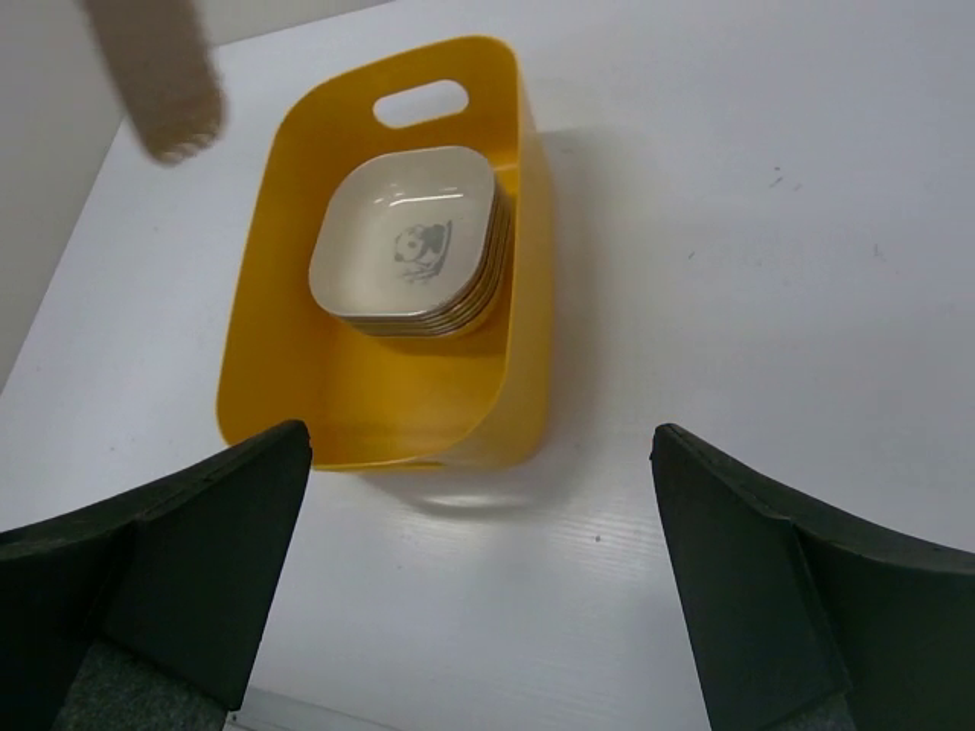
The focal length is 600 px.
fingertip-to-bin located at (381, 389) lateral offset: 9.2 cm left
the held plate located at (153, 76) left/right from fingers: 13.2 cm left
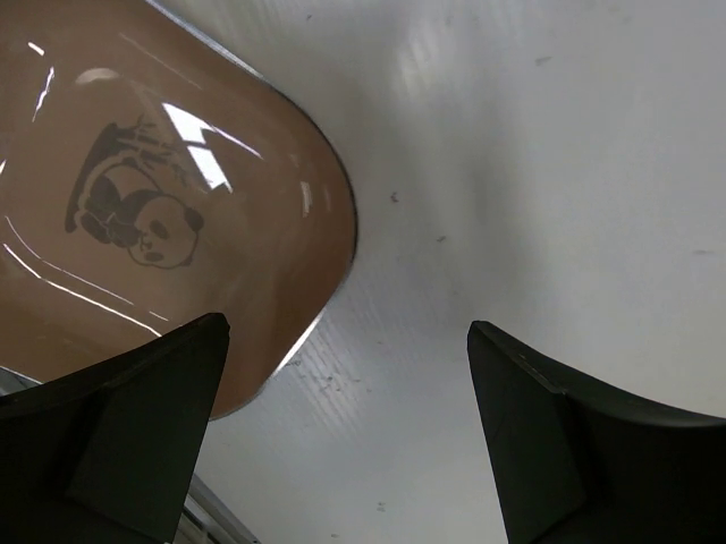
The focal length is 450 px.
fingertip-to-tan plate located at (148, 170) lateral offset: 7.4 cm left
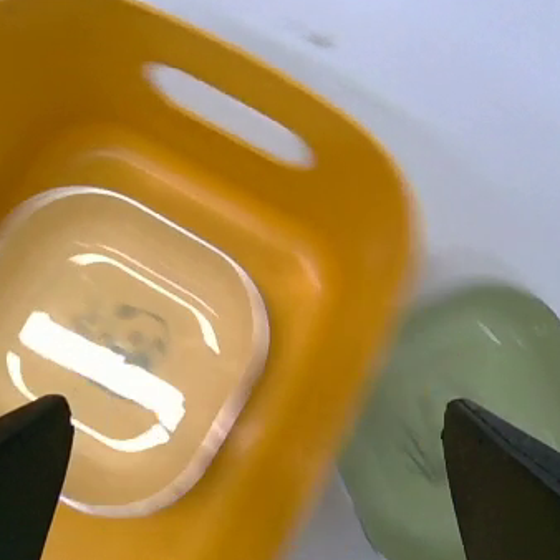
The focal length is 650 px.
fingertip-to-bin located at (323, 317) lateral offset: 2.9 cm right
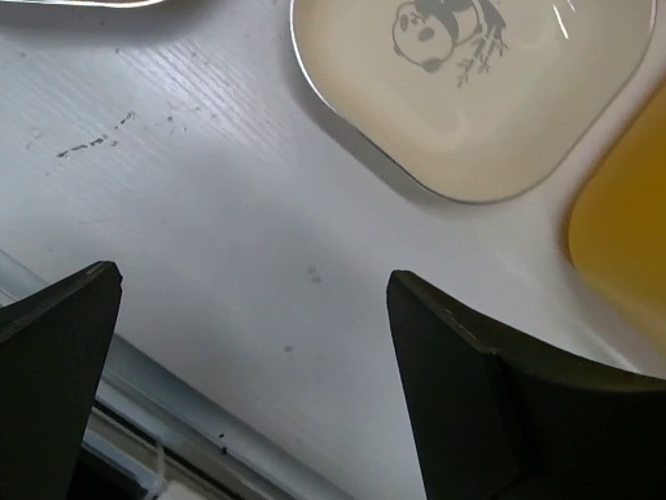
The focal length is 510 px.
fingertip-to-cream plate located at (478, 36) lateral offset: 10.7 cm right
